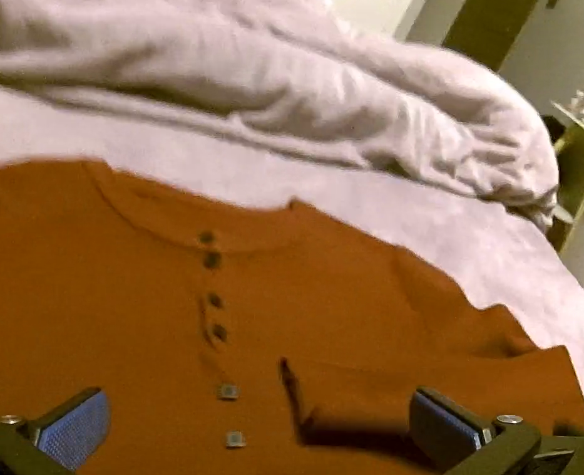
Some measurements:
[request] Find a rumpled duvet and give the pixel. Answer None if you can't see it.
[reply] (x=194, y=52)
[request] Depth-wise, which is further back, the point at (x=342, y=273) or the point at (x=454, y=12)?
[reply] point at (x=454, y=12)
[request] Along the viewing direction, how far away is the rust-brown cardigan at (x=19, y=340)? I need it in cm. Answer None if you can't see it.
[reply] 20.4
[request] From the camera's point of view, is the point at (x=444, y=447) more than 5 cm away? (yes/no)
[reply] Yes.
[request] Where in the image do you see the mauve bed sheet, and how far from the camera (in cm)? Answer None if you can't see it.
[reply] (x=494, y=240), 59.0 cm
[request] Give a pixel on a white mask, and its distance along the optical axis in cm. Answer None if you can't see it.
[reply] None
